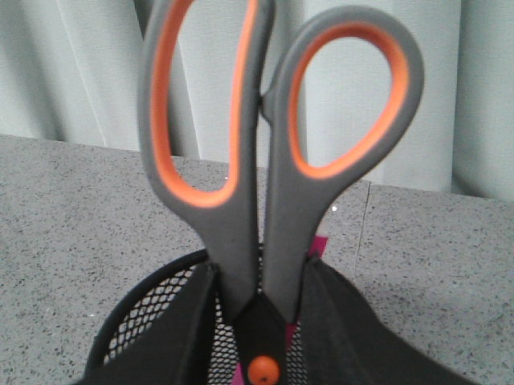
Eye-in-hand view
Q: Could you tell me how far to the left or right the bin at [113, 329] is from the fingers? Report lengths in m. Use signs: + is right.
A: -0.046
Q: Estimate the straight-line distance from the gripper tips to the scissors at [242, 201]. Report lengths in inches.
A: 1.3
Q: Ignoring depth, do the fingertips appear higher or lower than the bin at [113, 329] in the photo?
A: higher
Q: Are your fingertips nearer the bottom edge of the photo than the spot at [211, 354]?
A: no
